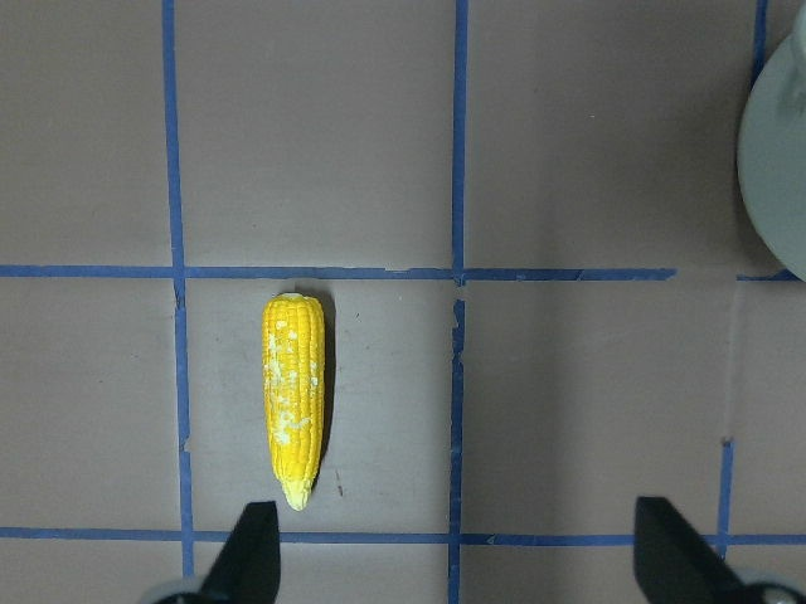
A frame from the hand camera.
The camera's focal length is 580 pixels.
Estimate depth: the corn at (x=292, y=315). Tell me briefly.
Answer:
The corn at (x=292, y=315) lies at roughly 18.2 inches from the camera.
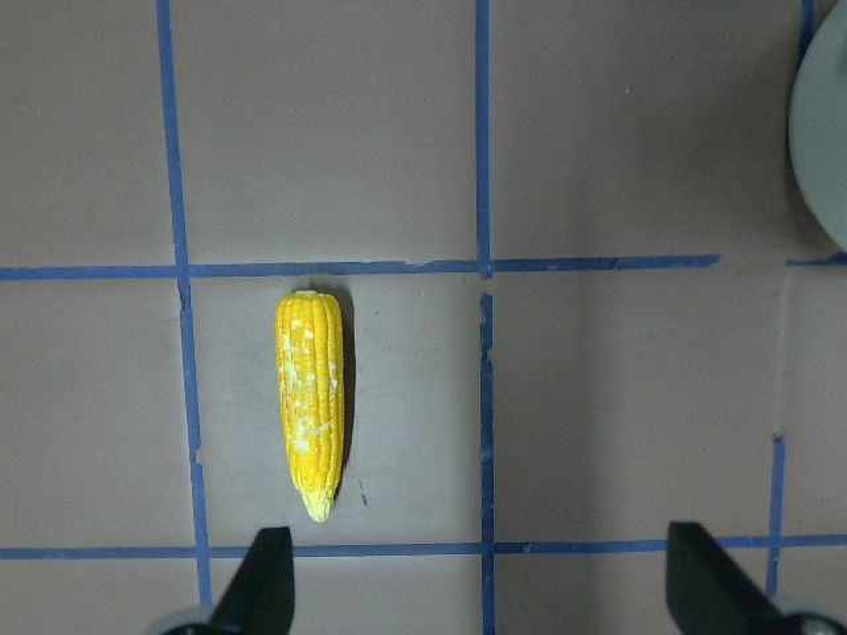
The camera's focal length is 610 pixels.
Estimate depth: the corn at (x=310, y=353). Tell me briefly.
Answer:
The corn at (x=310, y=353) lies at roughly 17.6 inches from the camera.
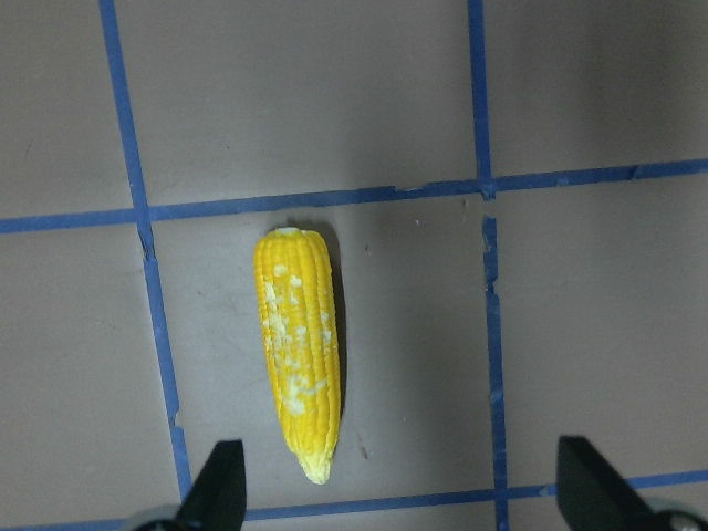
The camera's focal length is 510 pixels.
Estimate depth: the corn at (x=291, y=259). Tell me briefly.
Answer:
The corn at (x=291, y=259) lies at roughly 12.1 inches from the camera.
